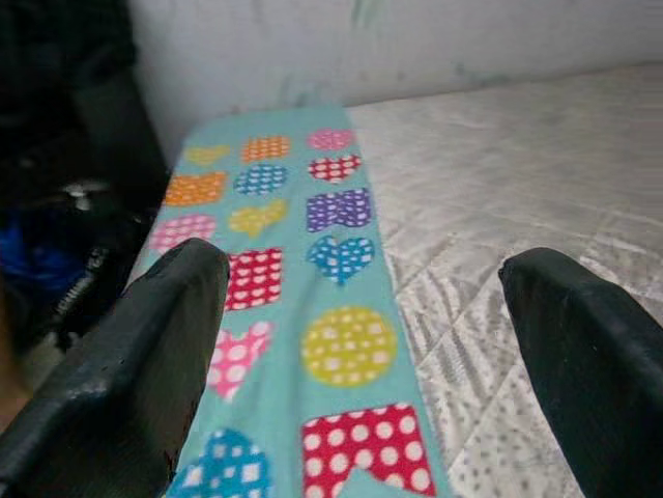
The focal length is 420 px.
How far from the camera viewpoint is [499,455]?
460 millimetres

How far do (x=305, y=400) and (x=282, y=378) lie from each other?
0.046 meters

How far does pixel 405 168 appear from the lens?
3.228ft

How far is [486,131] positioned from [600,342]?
1.134 m

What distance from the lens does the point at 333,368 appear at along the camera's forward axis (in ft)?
1.854

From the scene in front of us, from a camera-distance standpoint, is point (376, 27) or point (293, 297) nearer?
point (293, 297)

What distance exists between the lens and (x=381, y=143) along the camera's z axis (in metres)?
1.101

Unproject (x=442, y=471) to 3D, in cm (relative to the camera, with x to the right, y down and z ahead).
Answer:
(11.6, 24.3, 44.6)

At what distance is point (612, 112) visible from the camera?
1.109 metres

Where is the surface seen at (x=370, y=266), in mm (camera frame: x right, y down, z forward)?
(63, 39, 723)

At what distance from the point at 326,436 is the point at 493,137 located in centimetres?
86.4

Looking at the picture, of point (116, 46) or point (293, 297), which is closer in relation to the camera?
point (293, 297)

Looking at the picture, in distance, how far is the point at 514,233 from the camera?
29.68 inches

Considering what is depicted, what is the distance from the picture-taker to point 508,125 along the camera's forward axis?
1113mm

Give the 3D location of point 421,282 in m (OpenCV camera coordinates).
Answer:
(0.142, 0.064, 0.686)

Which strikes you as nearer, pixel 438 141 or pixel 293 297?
pixel 293 297

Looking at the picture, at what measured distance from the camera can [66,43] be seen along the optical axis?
0.871m

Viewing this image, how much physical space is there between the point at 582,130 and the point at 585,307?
1.168 metres

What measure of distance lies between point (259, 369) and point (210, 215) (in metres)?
0.430

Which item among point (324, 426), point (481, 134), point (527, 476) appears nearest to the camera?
point (527, 476)

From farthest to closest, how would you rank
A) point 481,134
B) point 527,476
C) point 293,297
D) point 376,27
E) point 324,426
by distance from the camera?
1. point 376,27
2. point 481,134
3. point 293,297
4. point 324,426
5. point 527,476

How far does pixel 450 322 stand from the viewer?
614 mm

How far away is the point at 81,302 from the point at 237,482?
3.073 ft
